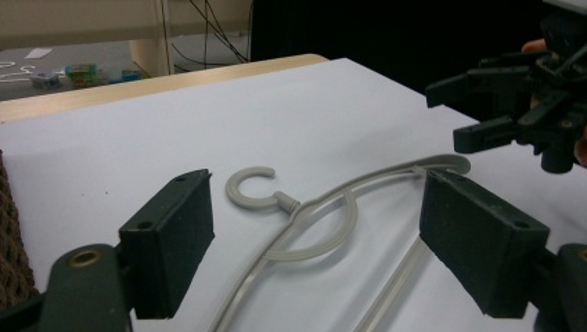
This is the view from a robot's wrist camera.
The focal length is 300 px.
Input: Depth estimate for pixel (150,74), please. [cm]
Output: 185.1cm.
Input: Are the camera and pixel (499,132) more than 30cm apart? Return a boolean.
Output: False
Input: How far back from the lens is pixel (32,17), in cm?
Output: 120.5cm.
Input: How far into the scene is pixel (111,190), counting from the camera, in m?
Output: 0.281m.
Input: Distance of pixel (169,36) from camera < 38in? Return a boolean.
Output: False
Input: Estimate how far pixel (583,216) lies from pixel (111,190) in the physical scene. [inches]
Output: 20.4in.
